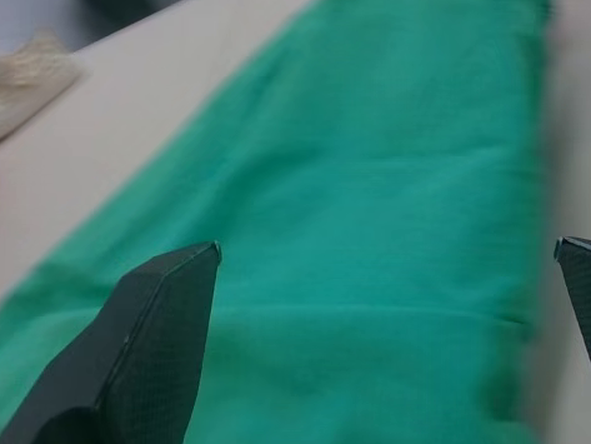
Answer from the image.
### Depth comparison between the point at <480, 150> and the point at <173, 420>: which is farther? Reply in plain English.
Ranking the point at <480, 150> and the point at <173, 420> by depth, the farther comes out as the point at <480, 150>.

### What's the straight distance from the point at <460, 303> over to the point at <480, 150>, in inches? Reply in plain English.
Measured in 3D, the distance from the point at <460, 303> to the point at <480, 150> is 3 inches.

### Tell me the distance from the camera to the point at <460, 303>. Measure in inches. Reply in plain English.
Looking through the camera, the point at <460, 303> is about 5 inches away.

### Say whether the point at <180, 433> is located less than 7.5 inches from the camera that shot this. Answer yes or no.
yes

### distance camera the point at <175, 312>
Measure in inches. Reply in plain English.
The range from the camera to the point at <175, 312> is 3 inches.

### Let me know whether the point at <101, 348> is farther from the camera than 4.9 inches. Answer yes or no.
no

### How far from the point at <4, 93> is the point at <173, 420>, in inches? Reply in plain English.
The 3D distance between the point at <173, 420> and the point at <4, 93> comes to 32 inches.

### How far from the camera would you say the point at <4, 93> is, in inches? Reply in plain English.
The depth of the point at <4, 93> is 29 inches.

